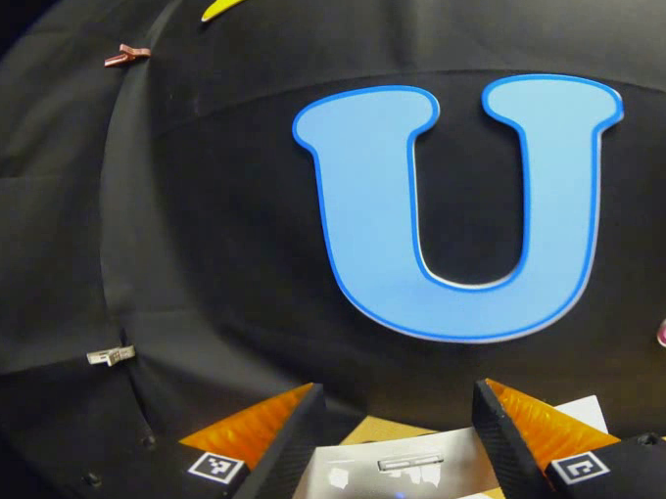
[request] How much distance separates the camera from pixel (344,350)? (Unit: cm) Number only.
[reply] 44.1
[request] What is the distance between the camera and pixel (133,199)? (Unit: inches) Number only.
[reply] 21.6
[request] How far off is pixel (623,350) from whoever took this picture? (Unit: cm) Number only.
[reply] 22.3
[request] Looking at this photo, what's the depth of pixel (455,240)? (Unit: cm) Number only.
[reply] 29.5
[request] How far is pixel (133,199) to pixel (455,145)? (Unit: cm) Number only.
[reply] 60.2
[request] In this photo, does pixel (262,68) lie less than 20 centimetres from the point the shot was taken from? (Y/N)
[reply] N
